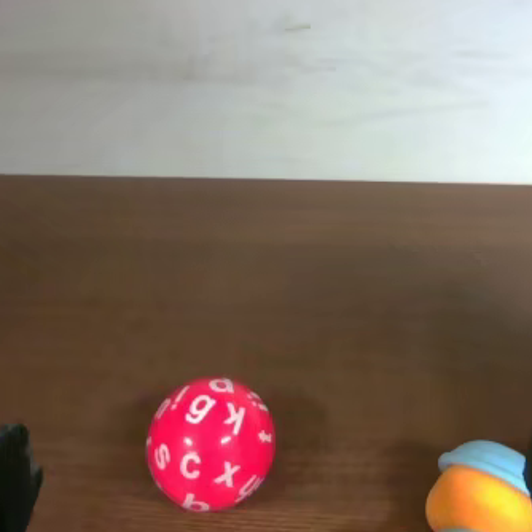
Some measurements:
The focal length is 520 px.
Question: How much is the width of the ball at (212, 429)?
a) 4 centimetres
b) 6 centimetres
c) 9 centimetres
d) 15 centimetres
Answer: b) 6 centimetres

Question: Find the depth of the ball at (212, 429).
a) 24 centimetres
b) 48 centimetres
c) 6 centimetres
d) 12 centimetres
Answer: a) 24 centimetres

